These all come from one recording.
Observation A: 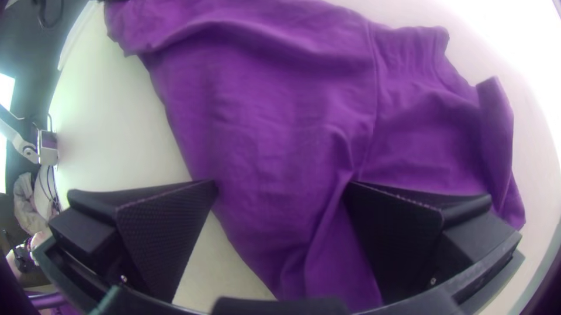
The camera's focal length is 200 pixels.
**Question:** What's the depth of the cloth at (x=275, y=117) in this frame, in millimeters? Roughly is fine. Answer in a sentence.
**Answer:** In this image, the depth of the cloth at (x=275, y=117) is roughly 105 mm.

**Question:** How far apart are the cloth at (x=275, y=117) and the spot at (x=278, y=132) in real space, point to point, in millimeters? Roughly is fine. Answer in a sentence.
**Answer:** The estimated distance from the spot at (x=278, y=132) to the cloth at (x=275, y=117) is 8 mm.

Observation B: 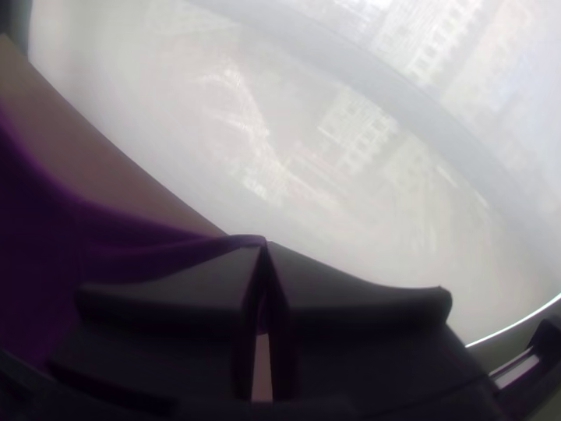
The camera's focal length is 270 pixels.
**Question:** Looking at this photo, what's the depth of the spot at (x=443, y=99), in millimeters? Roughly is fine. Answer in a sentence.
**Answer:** The distance between the lens and the spot at (x=443, y=99) is 303 mm.

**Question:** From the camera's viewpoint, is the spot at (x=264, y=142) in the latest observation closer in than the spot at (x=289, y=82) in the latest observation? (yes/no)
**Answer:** No.

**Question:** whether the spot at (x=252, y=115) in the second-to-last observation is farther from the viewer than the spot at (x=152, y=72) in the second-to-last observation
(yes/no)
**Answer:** No.

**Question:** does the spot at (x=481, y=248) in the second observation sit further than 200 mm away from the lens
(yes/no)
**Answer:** Yes.

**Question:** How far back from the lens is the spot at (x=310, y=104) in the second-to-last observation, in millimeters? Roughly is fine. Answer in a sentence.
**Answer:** Judging by eye, the spot at (x=310, y=104) in the second-to-last observation is 103 mm from the camera.

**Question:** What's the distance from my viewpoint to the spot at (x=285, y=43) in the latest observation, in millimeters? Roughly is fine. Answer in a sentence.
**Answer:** The distance from the camera to the spot at (x=285, y=43) in the latest observation is 337 mm.

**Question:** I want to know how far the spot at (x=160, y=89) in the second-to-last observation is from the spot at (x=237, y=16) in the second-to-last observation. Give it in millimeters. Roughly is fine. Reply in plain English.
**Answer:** Straight-line distance, the spot at (x=160, y=89) in the second-to-last observation to the spot at (x=237, y=16) in the second-to-last observation: 79 mm.

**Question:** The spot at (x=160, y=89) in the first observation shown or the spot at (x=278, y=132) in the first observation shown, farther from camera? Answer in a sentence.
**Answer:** Comparing the spot at (x=160, y=89) in the first observation shown with the spot at (x=278, y=132) in the first observation shown, the object at greater depth is the spot at (x=160, y=89) in the first observation shown.

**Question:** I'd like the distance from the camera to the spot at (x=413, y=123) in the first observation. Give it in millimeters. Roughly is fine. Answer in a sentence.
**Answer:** The camera is separated from the spot at (x=413, y=123) in the first observation by 95 mm.

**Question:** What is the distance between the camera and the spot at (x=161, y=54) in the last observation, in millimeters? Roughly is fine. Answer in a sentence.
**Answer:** The spot at (x=161, y=54) in the last observation has a depth from the camera of 421 mm.

